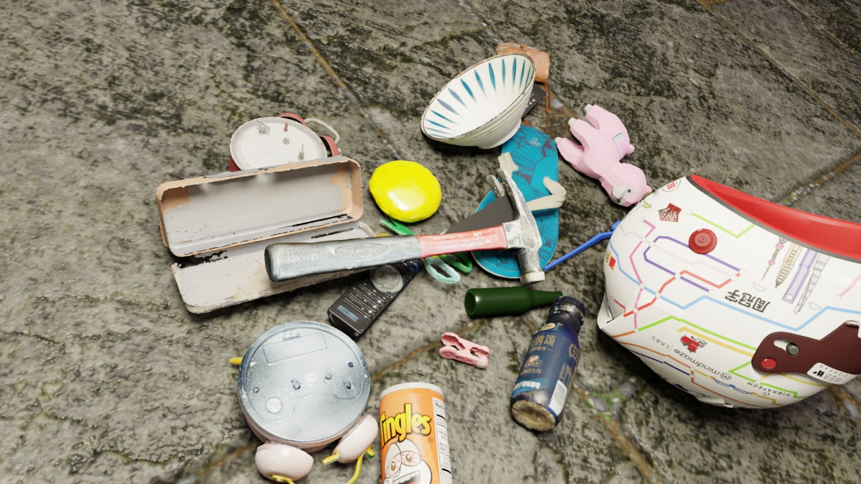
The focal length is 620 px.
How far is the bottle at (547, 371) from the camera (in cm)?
67.6
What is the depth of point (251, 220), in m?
0.59
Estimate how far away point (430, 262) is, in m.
0.73
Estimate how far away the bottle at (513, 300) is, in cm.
72.6
